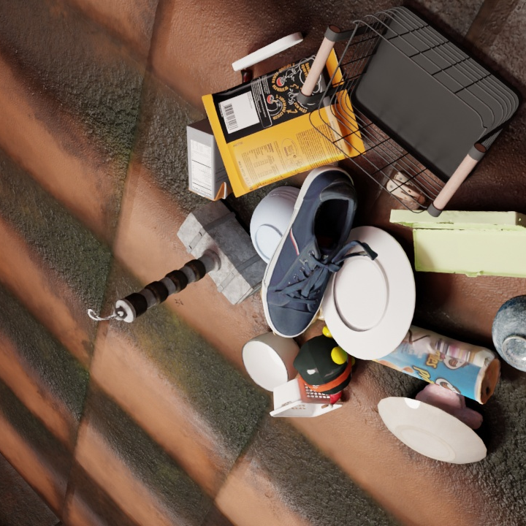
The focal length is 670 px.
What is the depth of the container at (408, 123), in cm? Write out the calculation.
Endpoints: (325, 31), (483, 156)
Real size ~ 25.5 cm
Apparent size = sqrt((483 - 325)**2 + (156 - 31)**2) = 201 px
Depth = focal length * real size / apparent size = 670 * 25.5 / 201 = 85.0 cm
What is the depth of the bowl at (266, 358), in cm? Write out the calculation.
Endpoints: (270, 332), (270, 391)
Real size ~ 11.3 cm
Apparent size = 391 - 332 = 59 px
Depth = focal length * real size / apparent size = 670 * 11.3 / 59 = 128.3 cm
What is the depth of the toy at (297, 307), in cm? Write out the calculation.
Endpoints: (261, 298), (323, 298)
Real size ~ 10.6 cm
Apparent size = 323 - 261 = 62 px
Depth = focal length * real size / apparent size = 670 * 10.6 / 62 = 114.5 cm
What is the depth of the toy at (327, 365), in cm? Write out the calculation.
Endpoints: (323, 327), (323, 398)
Real size ~ 12.6 cm
Apparent size = 398 - 327 = 71 px
Depth = focal length * real size / apparent size = 670 * 12.6 / 71 = 118.9 cm
